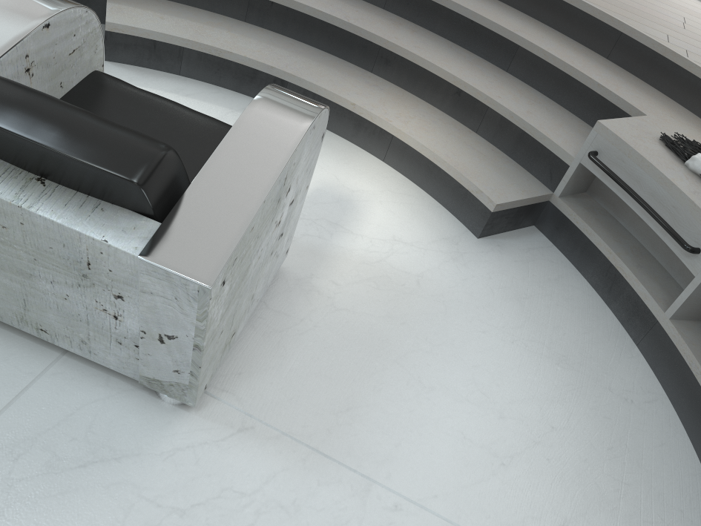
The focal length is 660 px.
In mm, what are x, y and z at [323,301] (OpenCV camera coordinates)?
(-83, 119, 2052)

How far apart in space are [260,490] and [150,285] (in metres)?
0.57

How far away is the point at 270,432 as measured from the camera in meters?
1.65

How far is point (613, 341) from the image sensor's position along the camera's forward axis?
234 centimetres

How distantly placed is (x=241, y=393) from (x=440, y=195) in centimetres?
130

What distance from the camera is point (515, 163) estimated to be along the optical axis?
9.02 feet

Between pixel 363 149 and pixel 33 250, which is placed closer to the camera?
pixel 33 250

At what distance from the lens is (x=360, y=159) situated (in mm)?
2739

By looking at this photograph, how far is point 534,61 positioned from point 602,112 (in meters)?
0.39

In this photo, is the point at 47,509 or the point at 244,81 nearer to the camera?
the point at 47,509

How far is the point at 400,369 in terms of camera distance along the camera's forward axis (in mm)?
1938

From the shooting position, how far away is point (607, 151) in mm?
2423

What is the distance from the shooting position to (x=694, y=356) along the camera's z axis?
212cm

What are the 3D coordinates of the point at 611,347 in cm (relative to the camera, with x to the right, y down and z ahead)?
(91, 29, 231)

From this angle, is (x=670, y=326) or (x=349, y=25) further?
(x=349, y=25)

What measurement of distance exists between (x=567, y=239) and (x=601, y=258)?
18cm

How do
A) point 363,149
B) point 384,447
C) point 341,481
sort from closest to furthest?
point 341,481
point 384,447
point 363,149

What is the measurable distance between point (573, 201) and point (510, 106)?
1.56 ft

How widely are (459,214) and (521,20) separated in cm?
115

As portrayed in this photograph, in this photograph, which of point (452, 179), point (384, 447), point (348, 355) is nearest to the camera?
point (384, 447)

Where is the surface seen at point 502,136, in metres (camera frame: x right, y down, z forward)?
(0.64, -0.53, 2.77)

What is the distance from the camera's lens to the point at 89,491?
142 cm

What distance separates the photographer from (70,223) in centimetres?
124
